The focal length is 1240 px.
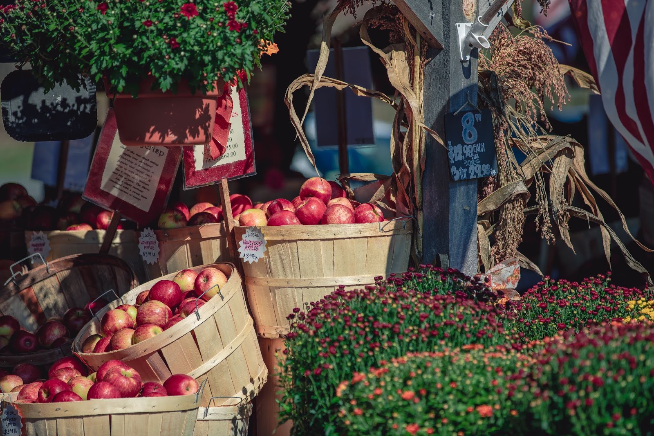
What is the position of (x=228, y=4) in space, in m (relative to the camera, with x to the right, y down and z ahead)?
(-0.39, -0.85, 4.95)

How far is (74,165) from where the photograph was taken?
31.3 feet

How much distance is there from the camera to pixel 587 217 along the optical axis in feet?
24.7

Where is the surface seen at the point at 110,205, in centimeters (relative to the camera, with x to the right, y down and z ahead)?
(-126, -7, 716)

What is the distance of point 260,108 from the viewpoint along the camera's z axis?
9016 mm

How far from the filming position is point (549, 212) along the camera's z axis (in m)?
8.02

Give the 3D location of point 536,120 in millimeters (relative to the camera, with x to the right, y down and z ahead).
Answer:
(1487, -691, 8766)

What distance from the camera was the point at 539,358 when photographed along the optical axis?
13.5 ft

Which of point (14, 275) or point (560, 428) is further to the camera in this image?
point (14, 275)

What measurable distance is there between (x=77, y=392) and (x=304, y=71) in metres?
4.10

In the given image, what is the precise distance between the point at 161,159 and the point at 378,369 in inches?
130

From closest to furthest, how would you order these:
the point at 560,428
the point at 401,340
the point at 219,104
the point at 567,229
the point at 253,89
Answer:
1. the point at 560,428
2. the point at 401,340
3. the point at 219,104
4. the point at 567,229
5. the point at 253,89

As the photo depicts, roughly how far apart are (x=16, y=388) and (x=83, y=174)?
12.2 ft

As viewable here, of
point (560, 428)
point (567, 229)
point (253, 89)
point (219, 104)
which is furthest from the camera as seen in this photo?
point (253, 89)

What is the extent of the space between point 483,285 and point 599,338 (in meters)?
1.68

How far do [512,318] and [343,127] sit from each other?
3891 mm

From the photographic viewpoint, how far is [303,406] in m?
4.77

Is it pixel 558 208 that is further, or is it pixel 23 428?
pixel 558 208

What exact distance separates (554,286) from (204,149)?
6.69 feet

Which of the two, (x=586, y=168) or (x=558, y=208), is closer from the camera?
(x=558, y=208)

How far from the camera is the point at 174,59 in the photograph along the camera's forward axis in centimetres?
480

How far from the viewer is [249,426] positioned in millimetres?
7320

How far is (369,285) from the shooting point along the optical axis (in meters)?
6.50
